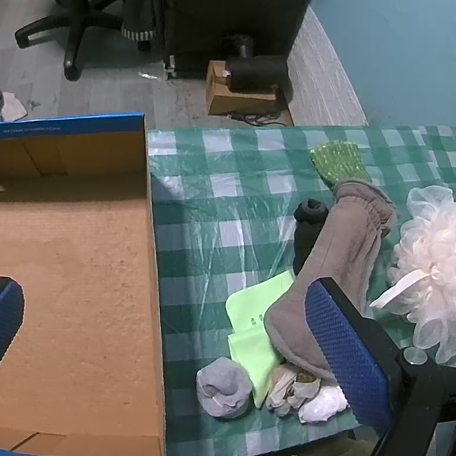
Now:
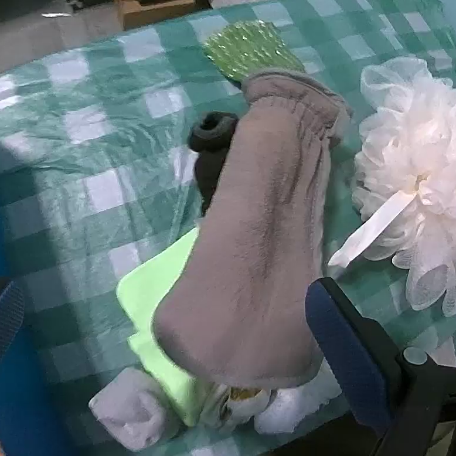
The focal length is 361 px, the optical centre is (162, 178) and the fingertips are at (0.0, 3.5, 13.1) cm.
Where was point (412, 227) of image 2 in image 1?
[423, 294]
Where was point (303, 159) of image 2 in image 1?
[366, 239]
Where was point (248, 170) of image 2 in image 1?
[338, 236]
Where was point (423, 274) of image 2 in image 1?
[425, 323]
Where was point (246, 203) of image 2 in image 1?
[334, 254]
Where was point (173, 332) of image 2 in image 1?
[278, 323]
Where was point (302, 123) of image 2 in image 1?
[369, 217]
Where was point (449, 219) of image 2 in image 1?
[448, 291]
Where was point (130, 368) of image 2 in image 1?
[224, 358]
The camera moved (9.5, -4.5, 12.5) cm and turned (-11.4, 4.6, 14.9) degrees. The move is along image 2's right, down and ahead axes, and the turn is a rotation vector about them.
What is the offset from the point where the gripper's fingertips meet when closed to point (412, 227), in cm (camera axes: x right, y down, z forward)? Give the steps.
Same point in image 1: (423, 294)
Lens distortion: too large to triangulate
Estimated depth ≈ 20.2 cm
Right of the camera ≈ 17.0 cm
Down from the camera ≈ 3.4 cm
From the fingertips = (right, down, depth) - fingertips = (17.0, 3.4, 20.2) - (0.0, 3.5, 13.1) = (17.0, -0.1, 7.1) cm
Between the fingers? no
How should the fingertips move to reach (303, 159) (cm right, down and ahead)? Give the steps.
Same point in image 1: (366, 239)
Lens distortion: significant, but it mostly cancels in the depth
Without the rotation = (366, 239) rotated by (11.4, -4.6, -14.9) degrees = (329, 118)
Parallax in y = 118 - 159 = -41 px
Pixels from centre = 118 - 178 = -60 px
Depth = (focal length * move down - pixels from centre * move ahead) / parallax = (361 * (-4.5) - (-60) * 12.5) / (-41) = (-1624.5 - (-750)) / (-41) = -874.5 / (-41) = 21.3 cm
Right of the camera ≈ 8.7 cm
Down from the camera ≈ -1.2 cm
From the fingertips = (right, down, depth) - fingertips = (8.7, -1.2, 21.3) - (0.0, 3.5, 13.1) = (8.7, -4.7, 8.2) cm
Between the fingers? no
